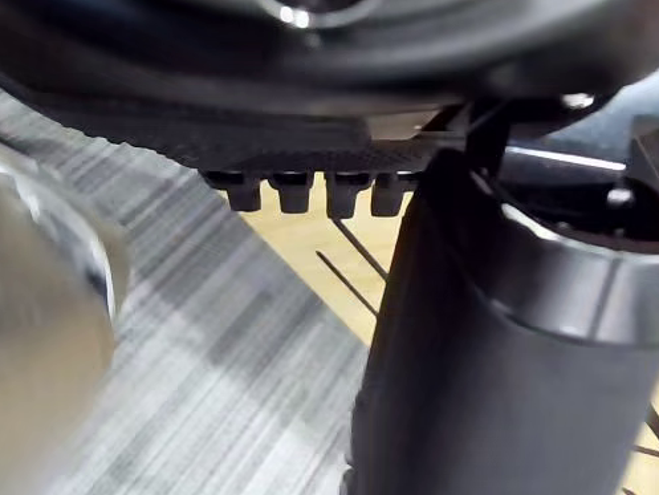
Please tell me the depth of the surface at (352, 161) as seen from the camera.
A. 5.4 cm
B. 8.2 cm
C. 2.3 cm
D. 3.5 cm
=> B.
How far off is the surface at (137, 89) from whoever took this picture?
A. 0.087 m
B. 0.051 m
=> B.
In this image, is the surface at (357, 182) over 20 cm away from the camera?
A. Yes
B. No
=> B.
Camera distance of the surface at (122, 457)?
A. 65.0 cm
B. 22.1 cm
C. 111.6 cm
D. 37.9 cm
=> A.
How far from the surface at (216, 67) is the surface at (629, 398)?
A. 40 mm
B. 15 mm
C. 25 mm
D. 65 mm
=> D.
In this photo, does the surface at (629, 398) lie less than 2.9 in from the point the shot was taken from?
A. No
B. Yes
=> B.
